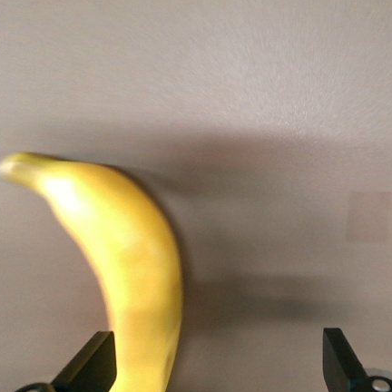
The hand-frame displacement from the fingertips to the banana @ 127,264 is 44 millimeters left, 34 millimeters up and 4 millimeters forward.
